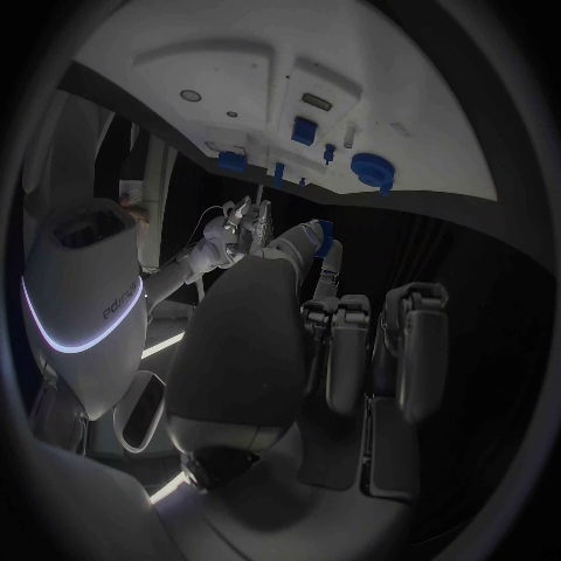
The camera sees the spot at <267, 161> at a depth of 0.317 m.
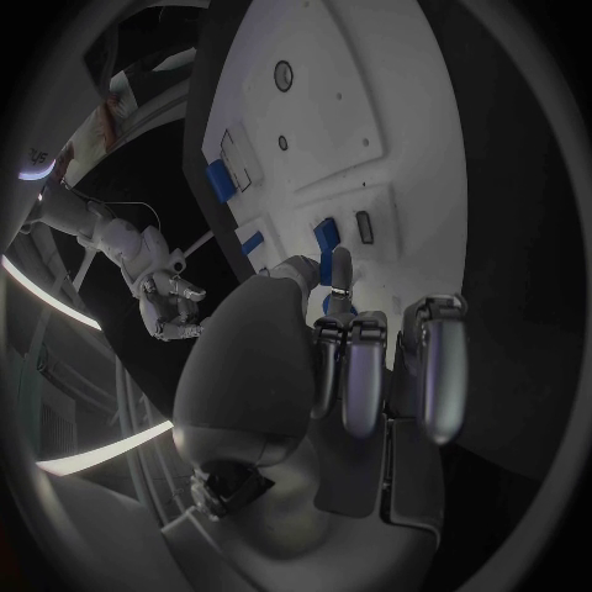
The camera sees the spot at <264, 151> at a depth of 0.167 m.
